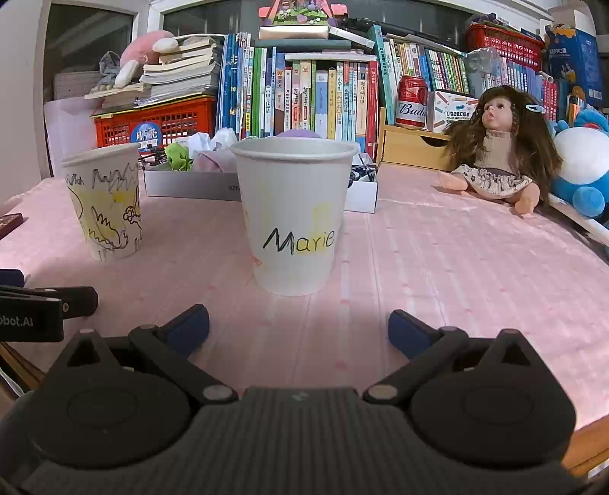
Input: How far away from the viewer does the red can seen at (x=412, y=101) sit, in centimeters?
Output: 50.4cm
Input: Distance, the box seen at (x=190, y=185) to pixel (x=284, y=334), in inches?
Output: 9.8in
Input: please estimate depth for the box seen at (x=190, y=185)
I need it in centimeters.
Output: 32.6cm
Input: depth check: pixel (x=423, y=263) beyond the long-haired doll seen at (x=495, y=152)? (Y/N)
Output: N
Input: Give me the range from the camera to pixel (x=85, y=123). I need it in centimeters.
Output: 55.4cm
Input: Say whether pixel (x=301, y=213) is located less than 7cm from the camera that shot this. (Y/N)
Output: N
